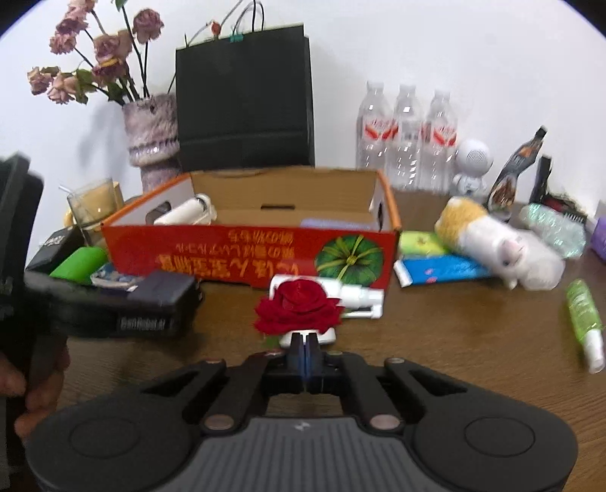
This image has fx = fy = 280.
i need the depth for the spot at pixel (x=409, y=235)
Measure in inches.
Around 12.7 in.

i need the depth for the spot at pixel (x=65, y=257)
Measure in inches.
Around 12.5 in.

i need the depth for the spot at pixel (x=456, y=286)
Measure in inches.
Around 10.4 in.

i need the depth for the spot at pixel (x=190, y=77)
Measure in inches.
Around 15.5 in.

